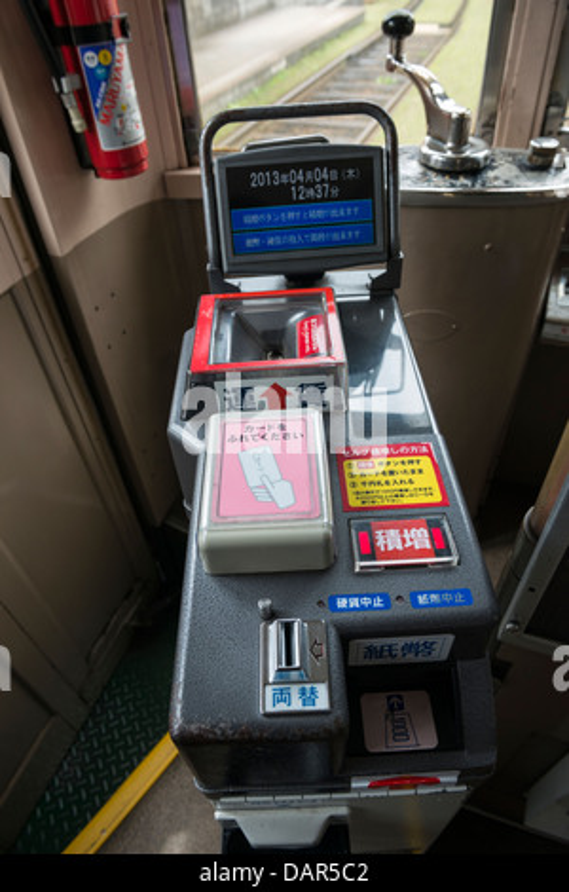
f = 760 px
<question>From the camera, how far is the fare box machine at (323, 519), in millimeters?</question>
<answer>About 701 millimeters.</answer>
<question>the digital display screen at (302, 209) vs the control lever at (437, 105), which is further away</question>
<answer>I think the control lever.</answer>
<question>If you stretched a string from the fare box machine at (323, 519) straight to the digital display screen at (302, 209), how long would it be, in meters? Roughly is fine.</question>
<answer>I'd say 0.45 meters.</answer>
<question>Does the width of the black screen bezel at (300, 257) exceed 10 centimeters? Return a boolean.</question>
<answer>True</answer>
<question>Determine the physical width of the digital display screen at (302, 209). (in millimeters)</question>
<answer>Around 202 millimeters across.</answer>
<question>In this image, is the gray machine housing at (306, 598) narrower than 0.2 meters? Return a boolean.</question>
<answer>False</answer>
